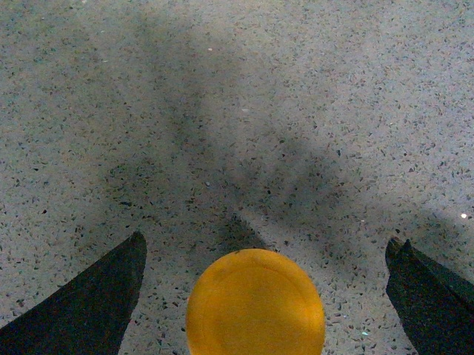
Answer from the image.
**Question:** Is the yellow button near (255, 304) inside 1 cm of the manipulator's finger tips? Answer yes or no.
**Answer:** no

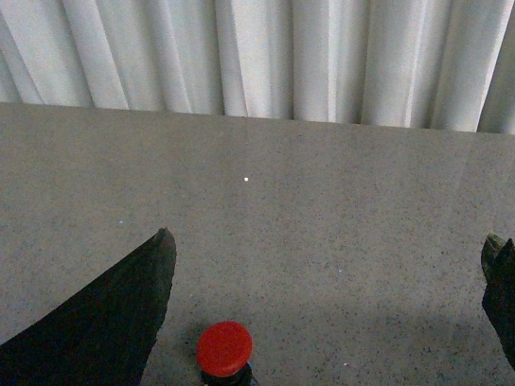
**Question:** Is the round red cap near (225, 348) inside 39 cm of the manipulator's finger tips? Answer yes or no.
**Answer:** yes

